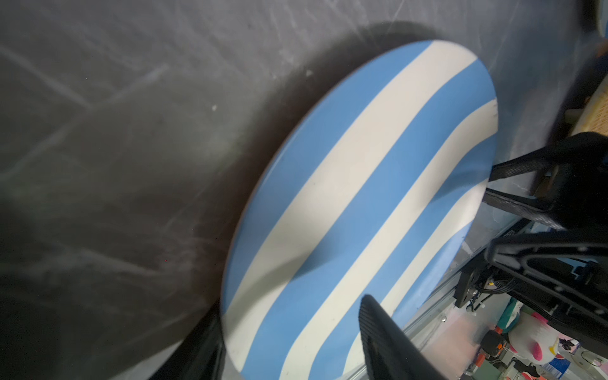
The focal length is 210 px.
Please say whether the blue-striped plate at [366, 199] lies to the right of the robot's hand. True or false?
True.
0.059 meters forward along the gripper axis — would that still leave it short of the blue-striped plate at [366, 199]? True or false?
False.
